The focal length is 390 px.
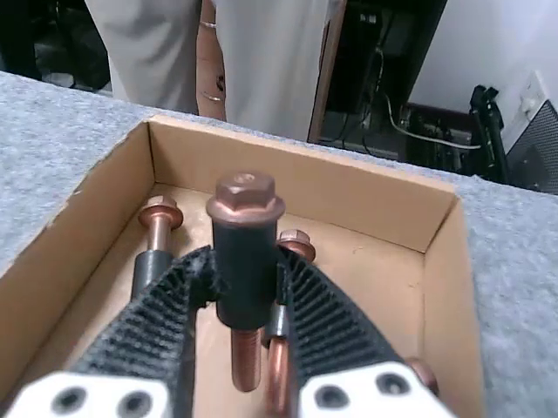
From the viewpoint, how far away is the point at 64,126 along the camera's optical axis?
25.3 cm

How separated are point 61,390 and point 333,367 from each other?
5.4 centimetres

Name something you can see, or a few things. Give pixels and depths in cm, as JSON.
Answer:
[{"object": "cardboard box", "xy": [315, 187], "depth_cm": 18.9}, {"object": "black sleeve", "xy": [248, 252], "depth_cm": 10.8}]

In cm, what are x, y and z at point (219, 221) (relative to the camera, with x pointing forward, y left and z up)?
(10.6, 1.5, -0.5)

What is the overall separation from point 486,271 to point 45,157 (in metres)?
0.249

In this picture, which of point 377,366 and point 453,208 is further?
point 453,208

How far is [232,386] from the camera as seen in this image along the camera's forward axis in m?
0.150

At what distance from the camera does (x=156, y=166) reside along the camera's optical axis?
0.207m

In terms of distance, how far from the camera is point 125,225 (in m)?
0.196

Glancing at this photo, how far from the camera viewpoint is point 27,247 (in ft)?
0.449

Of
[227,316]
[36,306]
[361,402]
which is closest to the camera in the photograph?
[361,402]

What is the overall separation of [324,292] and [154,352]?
0.144ft

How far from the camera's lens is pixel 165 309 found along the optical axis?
0.097 m

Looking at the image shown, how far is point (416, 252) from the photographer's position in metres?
0.197

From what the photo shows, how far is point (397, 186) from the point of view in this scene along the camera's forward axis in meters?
0.177

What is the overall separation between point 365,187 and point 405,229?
30mm

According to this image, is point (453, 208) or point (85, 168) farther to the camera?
point (85, 168)

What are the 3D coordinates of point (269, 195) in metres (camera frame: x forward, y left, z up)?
(0.110, 0.001, 0.002)
